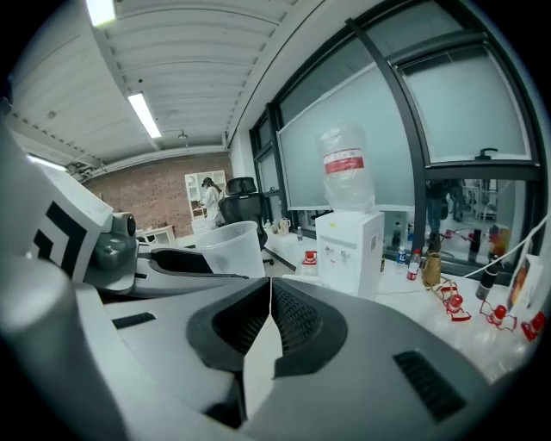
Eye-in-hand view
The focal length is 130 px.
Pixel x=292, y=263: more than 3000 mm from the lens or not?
No.

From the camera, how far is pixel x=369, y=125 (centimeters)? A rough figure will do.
Estimated at 77 cm.

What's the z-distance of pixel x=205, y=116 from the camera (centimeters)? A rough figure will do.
I'd estimate 203 cm.

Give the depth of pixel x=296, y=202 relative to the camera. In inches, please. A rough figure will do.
I'd estimate 75 in.

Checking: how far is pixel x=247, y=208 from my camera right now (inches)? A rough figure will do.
That's 56 in.

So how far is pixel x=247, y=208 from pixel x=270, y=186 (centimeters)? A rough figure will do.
Roughly 116 cm in a straight line.

